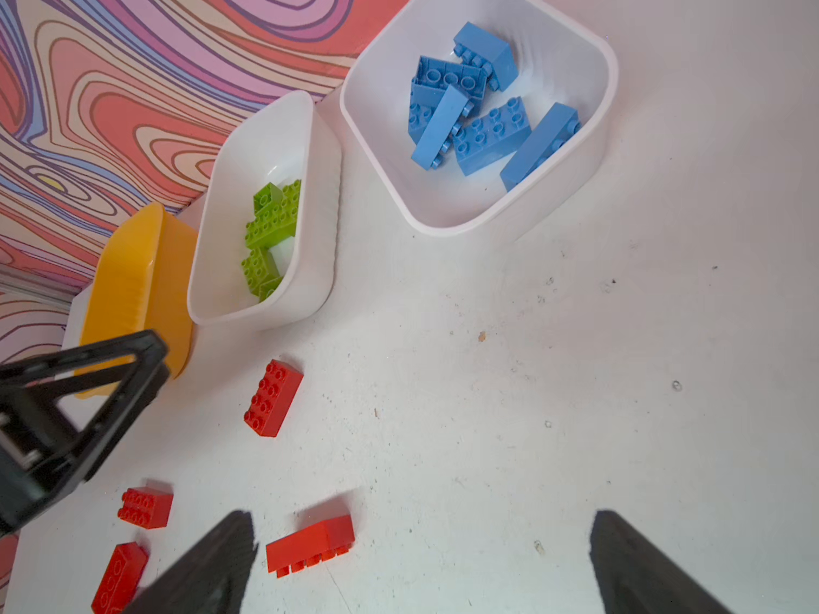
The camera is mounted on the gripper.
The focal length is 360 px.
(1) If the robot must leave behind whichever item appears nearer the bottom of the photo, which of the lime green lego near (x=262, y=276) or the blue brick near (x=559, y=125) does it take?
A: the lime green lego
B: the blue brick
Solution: B
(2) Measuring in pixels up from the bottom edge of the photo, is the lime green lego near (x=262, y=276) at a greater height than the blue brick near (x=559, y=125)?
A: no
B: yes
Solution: A
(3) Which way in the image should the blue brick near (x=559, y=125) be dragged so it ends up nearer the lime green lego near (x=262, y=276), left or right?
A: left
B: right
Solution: A
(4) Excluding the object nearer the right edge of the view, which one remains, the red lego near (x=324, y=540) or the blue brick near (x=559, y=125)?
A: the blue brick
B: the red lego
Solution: B
